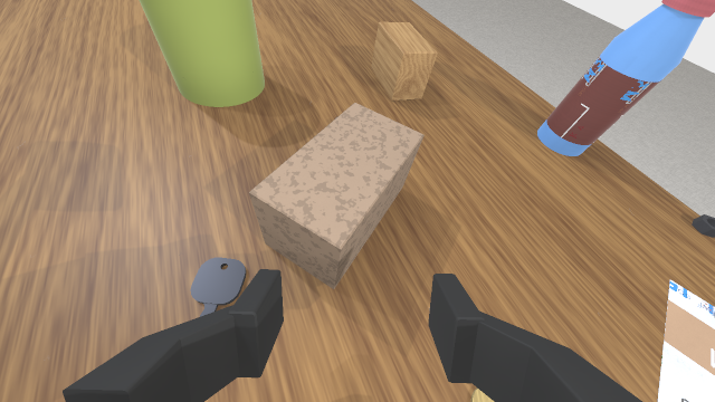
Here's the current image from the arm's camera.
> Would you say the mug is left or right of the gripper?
Left
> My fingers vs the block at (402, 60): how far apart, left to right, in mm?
41 mm right
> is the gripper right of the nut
No
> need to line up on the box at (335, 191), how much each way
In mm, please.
11 mm left, then 35 mm up
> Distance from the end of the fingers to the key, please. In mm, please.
Around 91 mm
